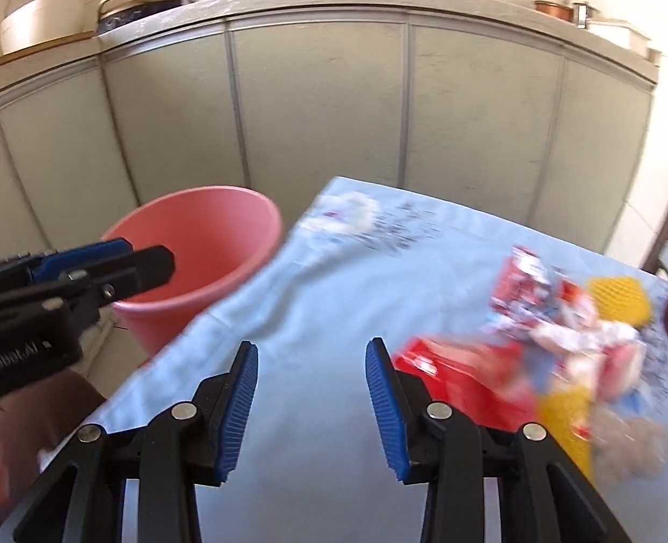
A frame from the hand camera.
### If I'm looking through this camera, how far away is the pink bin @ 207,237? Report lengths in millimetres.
approx. 441 millimetres

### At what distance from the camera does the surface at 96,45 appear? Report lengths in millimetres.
approx. 540 millimetres

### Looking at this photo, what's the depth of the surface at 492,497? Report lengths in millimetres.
approx. 147 millimetres

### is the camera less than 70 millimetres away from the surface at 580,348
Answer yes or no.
no

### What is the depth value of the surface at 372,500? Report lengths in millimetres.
approx. 154 millimetres

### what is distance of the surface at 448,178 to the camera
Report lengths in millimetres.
approx. 782 millimetres

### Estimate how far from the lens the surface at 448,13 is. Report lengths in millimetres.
approx. 515 millimetres

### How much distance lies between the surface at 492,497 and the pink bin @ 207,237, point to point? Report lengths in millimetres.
approx. 441 millimetres

